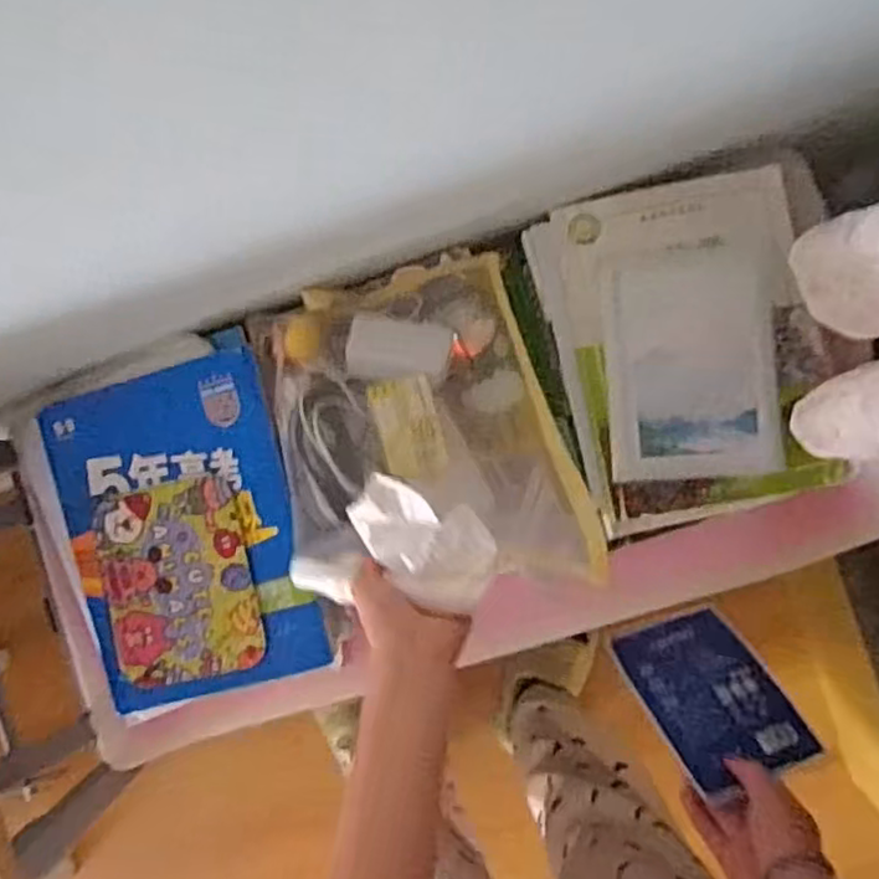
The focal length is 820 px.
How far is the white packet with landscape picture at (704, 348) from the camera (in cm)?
76.0
